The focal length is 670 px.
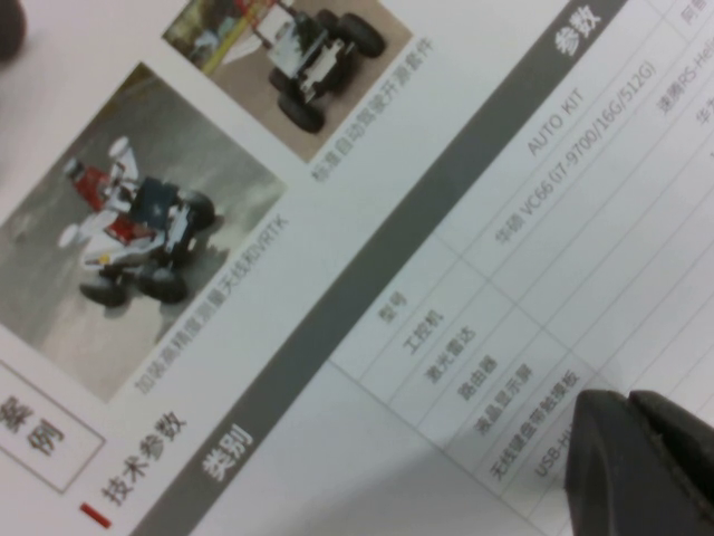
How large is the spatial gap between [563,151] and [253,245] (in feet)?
0.17

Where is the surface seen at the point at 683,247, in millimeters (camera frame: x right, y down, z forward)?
(56, -5, 115)

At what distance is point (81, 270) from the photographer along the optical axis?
3.93 inches

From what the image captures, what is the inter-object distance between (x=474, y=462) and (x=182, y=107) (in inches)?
2.83

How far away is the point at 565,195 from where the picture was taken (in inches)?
4.36

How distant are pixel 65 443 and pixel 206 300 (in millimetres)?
29

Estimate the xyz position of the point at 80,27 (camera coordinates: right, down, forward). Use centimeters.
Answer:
(-4.0, -3.7, 10.1)

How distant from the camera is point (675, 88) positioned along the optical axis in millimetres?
116

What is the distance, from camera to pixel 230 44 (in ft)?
0.34

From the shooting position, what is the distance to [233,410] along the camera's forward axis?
4.08 inches

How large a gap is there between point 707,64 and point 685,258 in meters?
0.04

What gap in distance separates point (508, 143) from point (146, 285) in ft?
0.20

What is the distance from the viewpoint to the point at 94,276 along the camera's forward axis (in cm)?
10.0

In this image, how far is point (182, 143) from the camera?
10.2 cm

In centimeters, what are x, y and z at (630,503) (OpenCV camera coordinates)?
(3.0, 2.4, 7.3)

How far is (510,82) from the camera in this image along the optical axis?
110 millimetres

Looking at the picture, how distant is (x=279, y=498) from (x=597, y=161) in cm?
7.5

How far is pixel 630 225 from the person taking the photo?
113 mm
